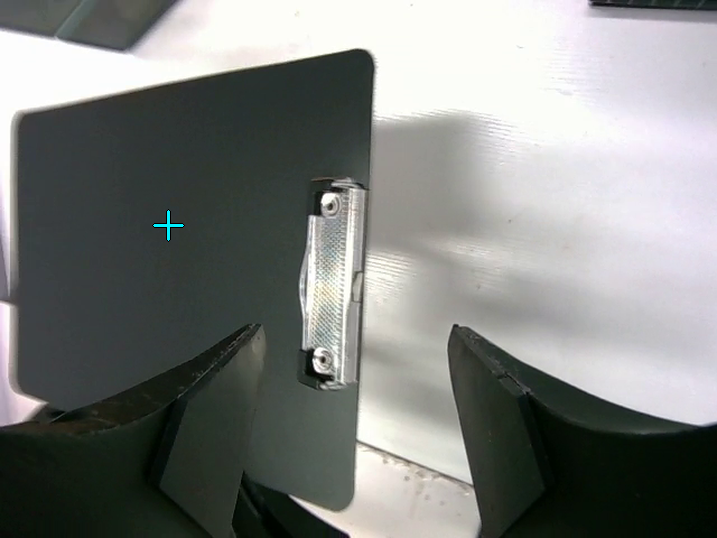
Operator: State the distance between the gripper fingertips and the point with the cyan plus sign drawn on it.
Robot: That's about 6.5 inches.
